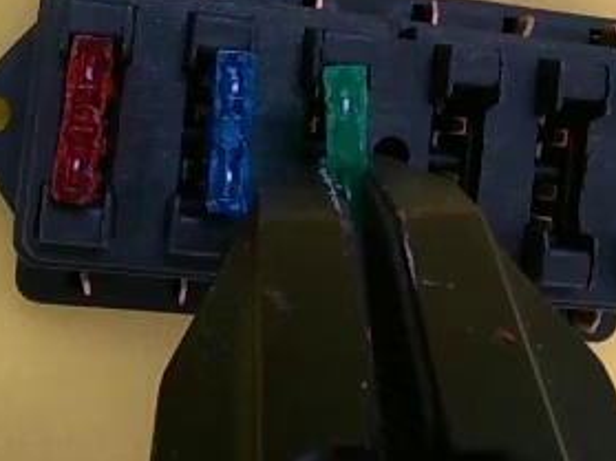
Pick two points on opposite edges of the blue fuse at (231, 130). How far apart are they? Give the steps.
True span ≈ 2.0 cm
Endpoints: (228, 214), (234, 51)
Span in pixels = √((234 - 228)² + (214 - 51)²) = 163 px
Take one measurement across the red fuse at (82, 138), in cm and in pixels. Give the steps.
True span ≈ 2.1 cm
Endpoints: (74, 207), (95, 36)
Span in pixels = √((95 - 74)² + (207 - 36)²) = 172 px
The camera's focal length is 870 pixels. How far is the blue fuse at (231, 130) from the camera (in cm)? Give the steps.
Depth = focal length × true span / span in pixels = 870 × 2.0 / 163 = 10.7 cm
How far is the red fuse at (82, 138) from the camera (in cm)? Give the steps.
Depth = focal length × true span / span in pixels = 870 × 2.1 / 172 = 10.6 cm
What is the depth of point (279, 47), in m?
0.112
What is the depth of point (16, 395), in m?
0.128
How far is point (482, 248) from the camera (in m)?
0.076
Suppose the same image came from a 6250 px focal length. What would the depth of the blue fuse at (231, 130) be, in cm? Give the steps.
Depth = focal length × true span / span in pixels = 6250 × 2.0 / 163 = 76.7 cm
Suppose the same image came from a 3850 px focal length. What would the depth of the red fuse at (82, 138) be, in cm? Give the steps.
Depth = focal length × true span / span in pixels = 3850 × 2.1 / 172 = 47.0 cm
